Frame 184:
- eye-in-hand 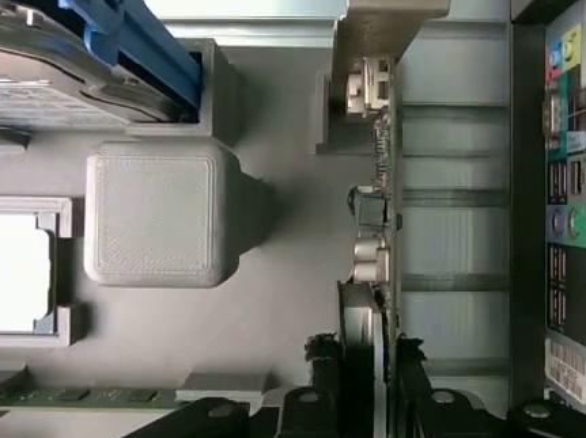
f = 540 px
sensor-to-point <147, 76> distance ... 159 mm
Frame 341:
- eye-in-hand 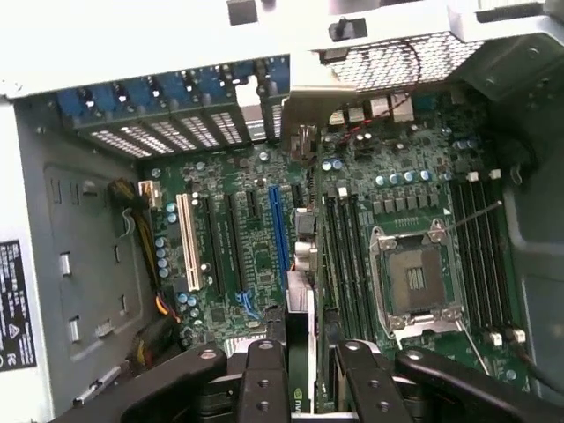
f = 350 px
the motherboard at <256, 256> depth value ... 316 mm
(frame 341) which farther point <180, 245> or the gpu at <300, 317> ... point <180, 245>
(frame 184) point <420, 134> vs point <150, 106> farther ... point <420, 134>
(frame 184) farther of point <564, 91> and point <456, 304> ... point <456, 304>
